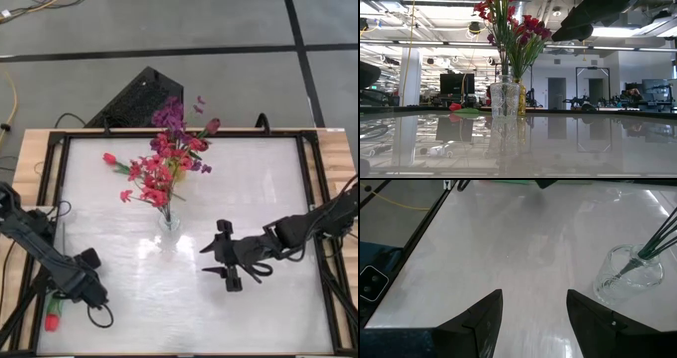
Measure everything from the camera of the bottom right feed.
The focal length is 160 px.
Does the vase at pixel column 627, row 274 lie on the left-hand or right-hand side of the gripper?
right
How far must I push the gripper forward so the fingertips line up with the vase at pixel column 627, row 274 (cm)? No need to be exact.
7
